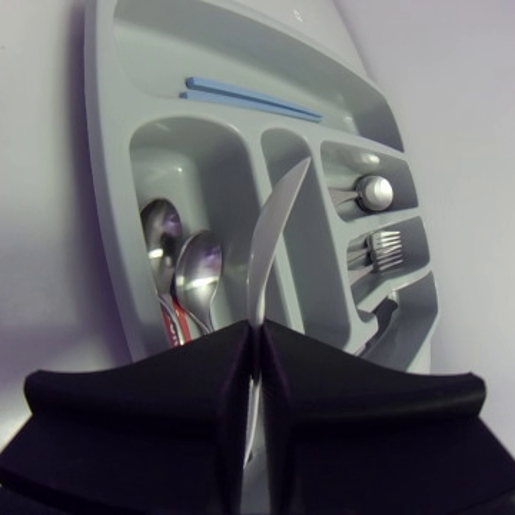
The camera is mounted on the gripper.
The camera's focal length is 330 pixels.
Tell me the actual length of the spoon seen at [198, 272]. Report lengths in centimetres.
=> 3.8 centimetres
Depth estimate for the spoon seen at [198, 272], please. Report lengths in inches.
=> 5.6 inches
